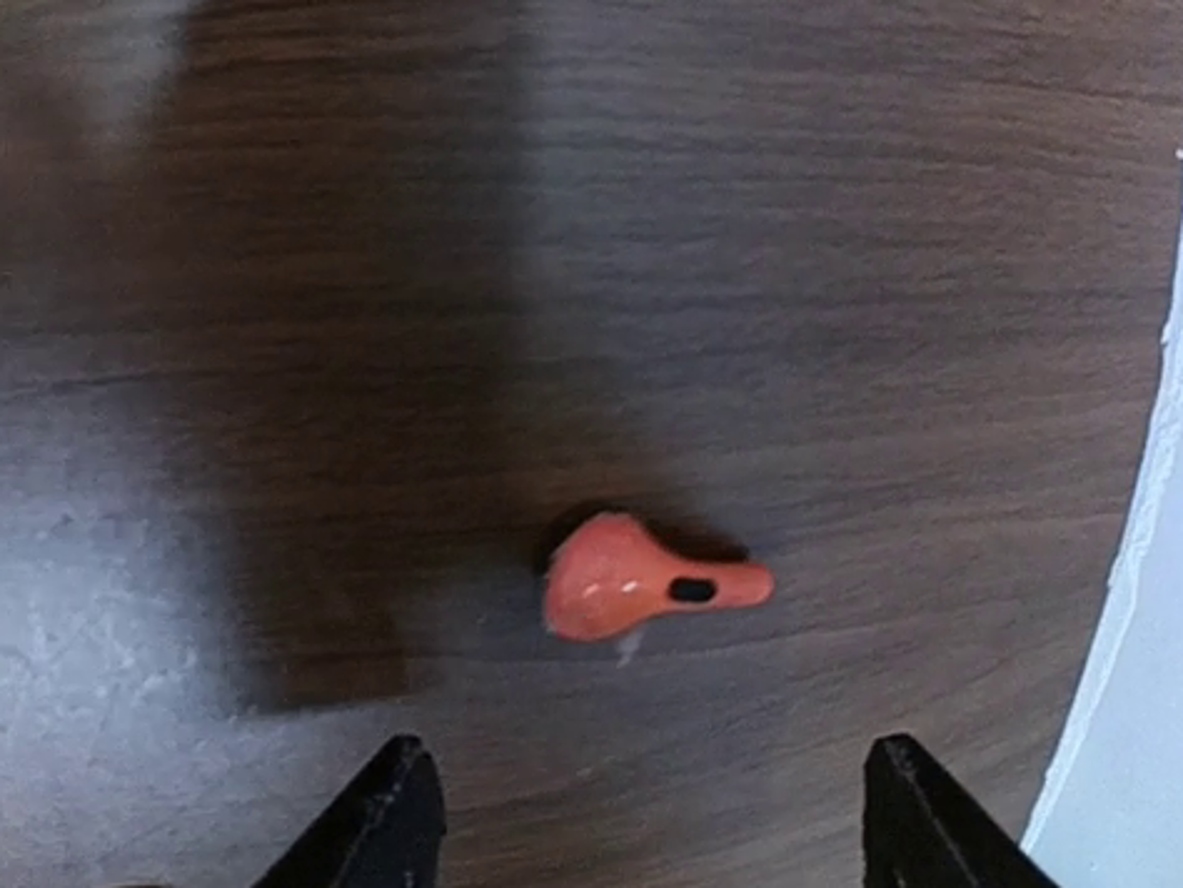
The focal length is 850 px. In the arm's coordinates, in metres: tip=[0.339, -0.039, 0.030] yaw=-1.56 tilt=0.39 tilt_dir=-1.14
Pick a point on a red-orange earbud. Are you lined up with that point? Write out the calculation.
Red-orange earbud: at (655, 582)
Going straight down, the gripper lands at: (590, 677)
Error right in the image ≈ 0.006 m
Error up in the image ≈ 0.021 m
Image right, in the arm's axes = (cos(yaw), sin(yaw)) = (cos(-1.56), sin(-1.56)) = (0.011, -1.000)
Image up, in the arm's axes = (-sin(yaw), cos(yaw)) = (1.000, 0.011)
Move = error right * image right + error up * image up = 0.006 * (0.011, -1.000) + 0.021 * (1.000, 0.011) = (0.021, -0.006) m
Target = tip + move = (0.339, -0.039) + (0.021, -0.006) = (0.360, -0.045) m
Length of the move = sqrt(0.021^2 + (-0.006)^2) = 0.022 m
Lined up (within 0.02 m)? 0.022 >= 0.02, so no
